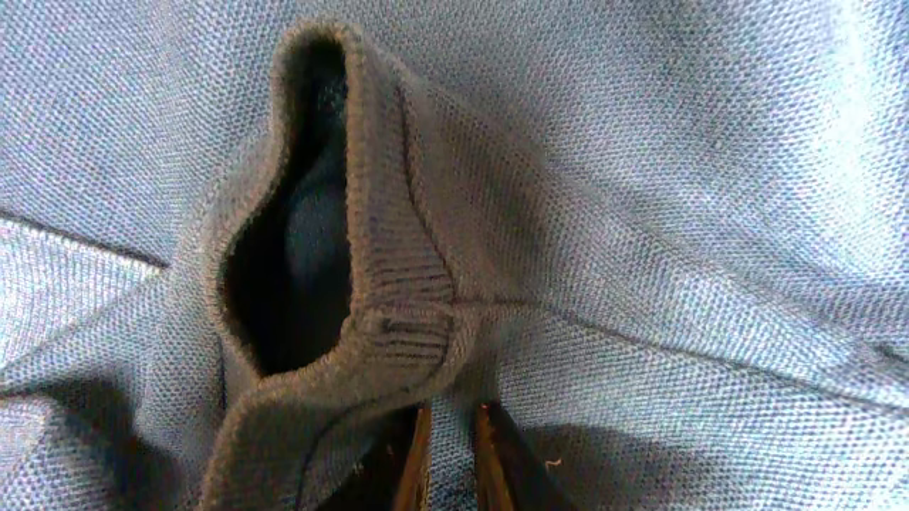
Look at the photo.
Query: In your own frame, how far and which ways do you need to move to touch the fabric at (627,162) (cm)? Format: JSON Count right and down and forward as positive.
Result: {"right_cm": 3.4, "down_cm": -4.9, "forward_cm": 1.7}
